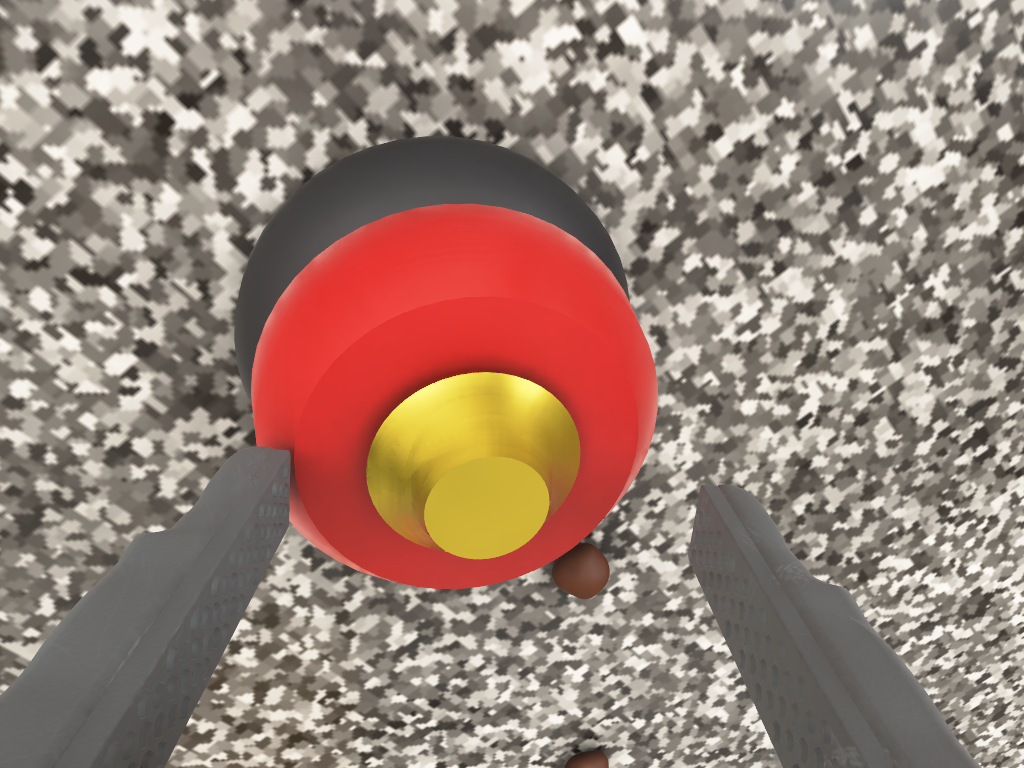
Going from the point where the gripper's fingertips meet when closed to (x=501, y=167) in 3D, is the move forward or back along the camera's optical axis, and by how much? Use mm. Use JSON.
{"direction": "forward", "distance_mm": 29}

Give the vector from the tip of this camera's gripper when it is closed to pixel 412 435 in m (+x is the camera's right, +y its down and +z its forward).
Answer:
(-0.015, -0.015, -0.009)

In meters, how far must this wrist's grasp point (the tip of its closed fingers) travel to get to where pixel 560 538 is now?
0.028

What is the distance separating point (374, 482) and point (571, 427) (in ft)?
0.134

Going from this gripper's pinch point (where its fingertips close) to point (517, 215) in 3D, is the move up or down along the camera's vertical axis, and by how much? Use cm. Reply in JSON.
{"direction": "up", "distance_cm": 6.0}

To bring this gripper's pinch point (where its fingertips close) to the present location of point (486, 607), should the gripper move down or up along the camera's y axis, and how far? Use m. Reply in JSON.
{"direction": "down", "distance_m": 0.051}

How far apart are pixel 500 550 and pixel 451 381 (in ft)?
0.114

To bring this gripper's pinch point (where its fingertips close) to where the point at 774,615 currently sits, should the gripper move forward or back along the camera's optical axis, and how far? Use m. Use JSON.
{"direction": "back", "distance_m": 0.045}

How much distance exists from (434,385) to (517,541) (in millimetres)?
35

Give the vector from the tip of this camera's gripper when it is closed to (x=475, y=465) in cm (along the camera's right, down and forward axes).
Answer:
(-0.3, -0.9, -1.5)

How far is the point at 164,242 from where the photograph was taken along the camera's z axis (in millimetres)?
199

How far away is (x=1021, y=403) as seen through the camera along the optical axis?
11.05 inches

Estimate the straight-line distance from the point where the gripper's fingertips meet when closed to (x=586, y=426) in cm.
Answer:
2.6

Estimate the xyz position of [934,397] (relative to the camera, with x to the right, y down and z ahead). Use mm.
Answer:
(139, 4, 272)

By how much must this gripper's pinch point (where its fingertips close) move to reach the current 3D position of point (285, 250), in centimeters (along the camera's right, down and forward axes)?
(-4.9, -5.5, 2.5)

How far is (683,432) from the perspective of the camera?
0.258m

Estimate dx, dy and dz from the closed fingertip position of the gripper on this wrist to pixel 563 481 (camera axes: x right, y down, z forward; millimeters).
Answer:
(14, -4, 4)

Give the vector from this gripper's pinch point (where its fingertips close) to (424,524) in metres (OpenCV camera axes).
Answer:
(-0.013, 0.002, -0.010)

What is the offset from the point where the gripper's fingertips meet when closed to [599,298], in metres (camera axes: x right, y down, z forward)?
(0.021, -0.042, 0.001)

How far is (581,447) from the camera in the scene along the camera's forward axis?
176 millimetres
